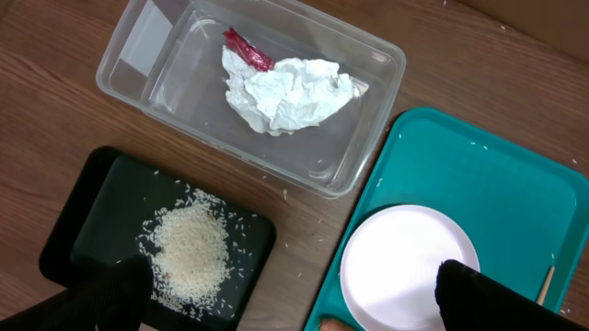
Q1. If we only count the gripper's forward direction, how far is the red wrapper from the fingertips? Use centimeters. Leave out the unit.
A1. 34.3

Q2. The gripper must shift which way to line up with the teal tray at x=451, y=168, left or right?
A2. right

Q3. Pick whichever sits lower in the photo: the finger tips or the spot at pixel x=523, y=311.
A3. The spot at pixel x=523, y=311

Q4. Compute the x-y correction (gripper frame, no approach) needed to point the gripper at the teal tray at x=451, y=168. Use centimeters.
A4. right: 22.3 / down: 11.8

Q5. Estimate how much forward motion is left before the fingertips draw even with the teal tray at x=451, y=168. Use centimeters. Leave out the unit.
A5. 31.1

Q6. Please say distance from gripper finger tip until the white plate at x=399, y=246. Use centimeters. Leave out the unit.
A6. 36.1

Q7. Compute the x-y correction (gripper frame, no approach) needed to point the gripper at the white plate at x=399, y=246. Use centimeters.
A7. right: 14.5 / down: 21.2

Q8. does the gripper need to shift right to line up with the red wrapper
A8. No

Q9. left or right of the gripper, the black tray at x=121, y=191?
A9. left

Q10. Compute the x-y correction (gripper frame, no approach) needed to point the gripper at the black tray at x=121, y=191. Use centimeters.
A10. left: 24.7 / down: 14.6

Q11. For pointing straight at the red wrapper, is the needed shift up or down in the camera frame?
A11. up

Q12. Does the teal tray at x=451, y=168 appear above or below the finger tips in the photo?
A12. Above

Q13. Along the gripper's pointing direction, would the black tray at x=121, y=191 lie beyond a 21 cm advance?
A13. Yes

